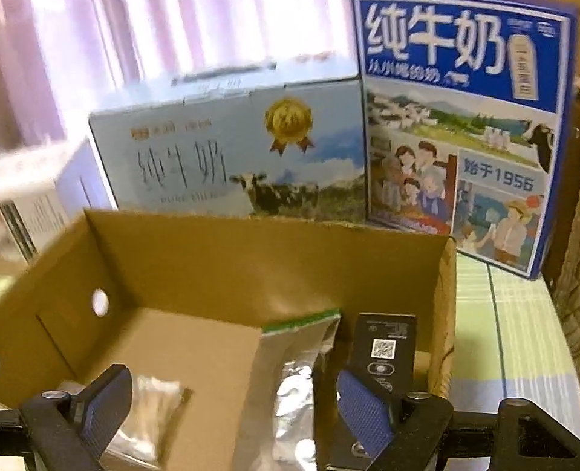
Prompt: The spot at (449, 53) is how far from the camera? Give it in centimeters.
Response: ~37.7 centimeters

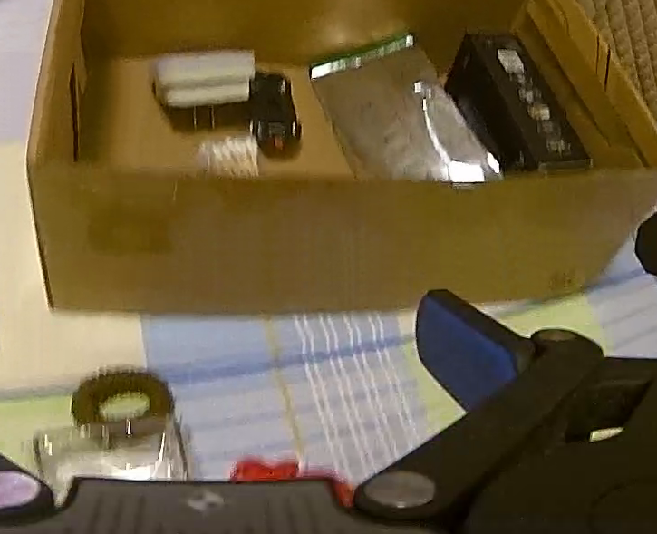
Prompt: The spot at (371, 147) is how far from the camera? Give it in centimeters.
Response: ~43.6 centimeters

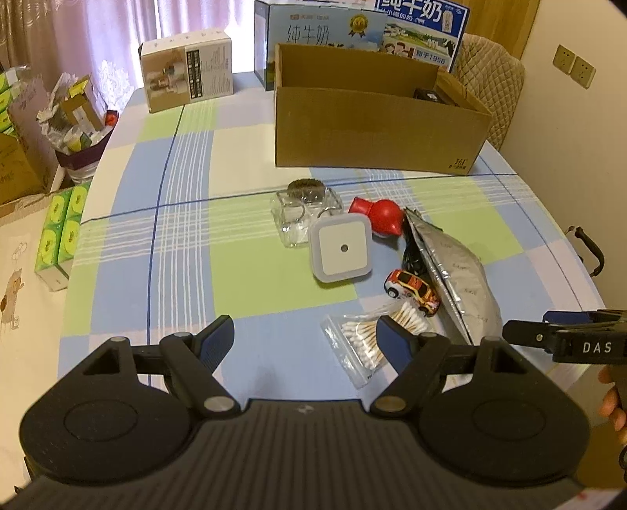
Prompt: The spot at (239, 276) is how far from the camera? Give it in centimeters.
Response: ~30.0 centimeters

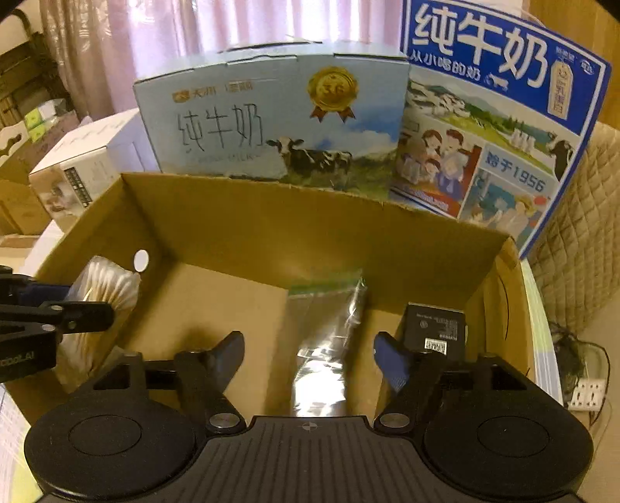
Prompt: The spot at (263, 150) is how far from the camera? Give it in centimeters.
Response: ~28.1 centimeters

